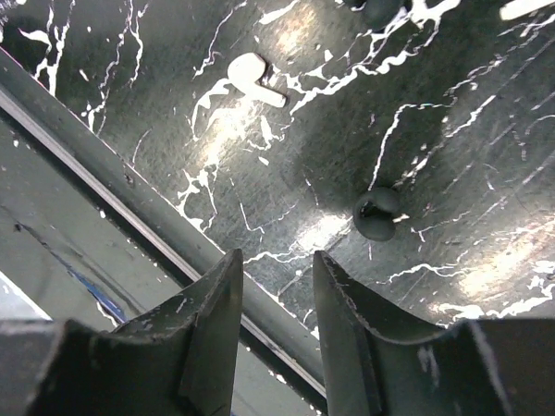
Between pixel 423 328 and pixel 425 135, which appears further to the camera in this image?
pixel 425 135

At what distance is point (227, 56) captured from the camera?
0.187 meters

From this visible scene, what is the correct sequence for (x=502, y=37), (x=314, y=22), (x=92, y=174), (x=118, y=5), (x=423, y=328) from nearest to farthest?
(x=423, y=328)
(x=502, y=37)
(x=314, y=22)
(x=118, y=5)
(x=92, y=174)

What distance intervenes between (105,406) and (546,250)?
192mm

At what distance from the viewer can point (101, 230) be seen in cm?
25.2

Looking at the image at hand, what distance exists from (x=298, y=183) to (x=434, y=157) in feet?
0.225

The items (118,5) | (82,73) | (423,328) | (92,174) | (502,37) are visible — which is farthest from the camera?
(92,174)

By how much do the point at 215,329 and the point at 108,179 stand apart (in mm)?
190

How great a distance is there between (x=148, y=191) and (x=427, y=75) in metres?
0.174

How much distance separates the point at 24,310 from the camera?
30.8 centimetres

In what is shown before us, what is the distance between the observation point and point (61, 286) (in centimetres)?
28.0

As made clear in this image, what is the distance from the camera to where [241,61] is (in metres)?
0.175

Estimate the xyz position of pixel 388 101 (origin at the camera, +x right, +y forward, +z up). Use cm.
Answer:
(5.2, 16.9, 5.0)

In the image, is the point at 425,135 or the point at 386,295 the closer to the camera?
the point at 425,135

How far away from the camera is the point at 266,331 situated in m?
0.237

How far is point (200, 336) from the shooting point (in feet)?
0.232

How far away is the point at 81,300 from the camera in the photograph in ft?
0.913

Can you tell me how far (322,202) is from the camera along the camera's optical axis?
0.195m

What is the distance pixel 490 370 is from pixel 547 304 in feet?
0.610

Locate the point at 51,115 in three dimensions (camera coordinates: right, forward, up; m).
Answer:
(-0.150, 0.239, 0.062)

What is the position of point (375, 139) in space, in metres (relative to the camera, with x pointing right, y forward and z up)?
(0.047, 0.176, 0.034)

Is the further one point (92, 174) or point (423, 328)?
point (92, 174)

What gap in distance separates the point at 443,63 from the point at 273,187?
0.101 metres
